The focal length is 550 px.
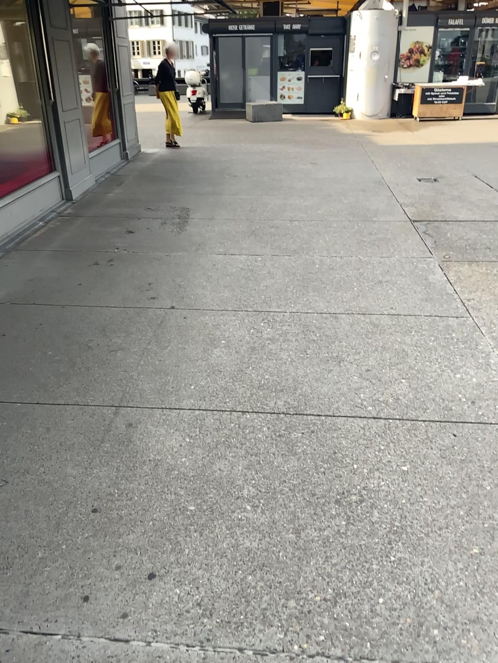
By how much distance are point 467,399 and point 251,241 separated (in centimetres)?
264

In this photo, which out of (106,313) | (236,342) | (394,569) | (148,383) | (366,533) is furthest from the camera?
(106,313)

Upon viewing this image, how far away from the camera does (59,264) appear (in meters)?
4.35

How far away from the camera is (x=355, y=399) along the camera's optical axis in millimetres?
2580

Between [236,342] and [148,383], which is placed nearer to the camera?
[148,383]

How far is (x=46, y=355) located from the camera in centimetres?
301

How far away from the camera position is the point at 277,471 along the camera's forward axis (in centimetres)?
214

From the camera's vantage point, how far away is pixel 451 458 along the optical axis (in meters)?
2.19

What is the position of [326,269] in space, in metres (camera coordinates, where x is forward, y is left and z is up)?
(4.16, -0.60, 0.42)

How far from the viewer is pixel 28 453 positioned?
2.24 metres

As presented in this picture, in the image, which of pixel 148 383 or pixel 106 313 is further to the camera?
pixel 106 313

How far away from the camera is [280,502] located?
6.52ft

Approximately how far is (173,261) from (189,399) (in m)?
1.96

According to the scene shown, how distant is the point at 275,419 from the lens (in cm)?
244

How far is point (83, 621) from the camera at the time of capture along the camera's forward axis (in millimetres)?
1566

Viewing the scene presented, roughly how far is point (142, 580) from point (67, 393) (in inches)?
46.9

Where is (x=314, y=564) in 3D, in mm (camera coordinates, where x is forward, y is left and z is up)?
(1734, -207, -757)

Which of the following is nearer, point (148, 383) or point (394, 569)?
point (394, 569)

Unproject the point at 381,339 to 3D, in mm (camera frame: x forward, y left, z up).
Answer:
(3125, -756, -85)

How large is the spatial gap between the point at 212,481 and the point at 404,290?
2242mm

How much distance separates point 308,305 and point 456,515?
186 centimetres

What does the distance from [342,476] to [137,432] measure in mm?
881

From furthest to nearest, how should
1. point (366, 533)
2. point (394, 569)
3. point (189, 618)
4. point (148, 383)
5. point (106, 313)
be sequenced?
point (106, 313) → point (148, 383) → point (366, 533) → point (394, 569) → point (189, 618)
